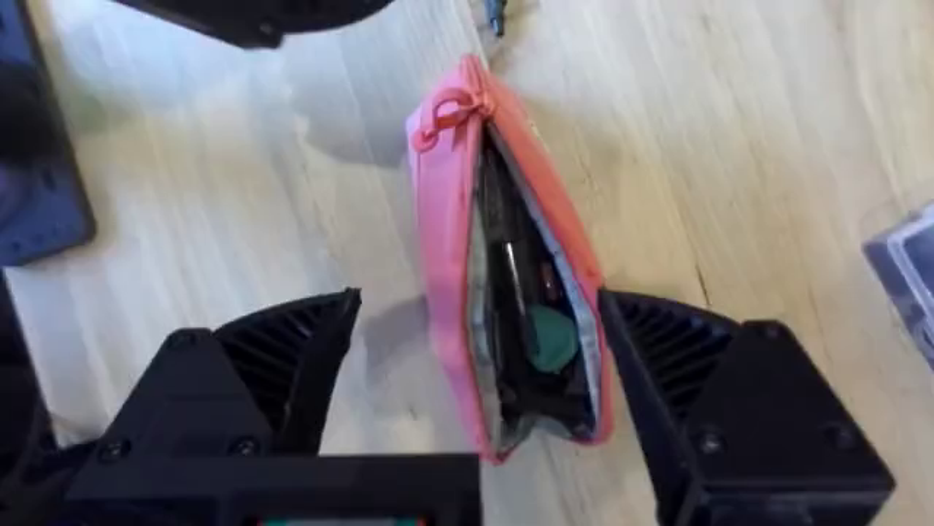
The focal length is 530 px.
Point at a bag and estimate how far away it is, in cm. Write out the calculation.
Pixel: (514, 278)
Opposite edges: (488, 74), (531, 429)
Size in pixels = √((531 - 488)² + (429 - 74)²) = 358 px
Real size ≈ 20.2 cm
Distance = focal length · real size / size in pixels = 530 · 20.2 / 358 = 29.9 cm
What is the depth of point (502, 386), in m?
0.317
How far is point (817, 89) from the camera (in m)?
0.354
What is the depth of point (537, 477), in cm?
35.6
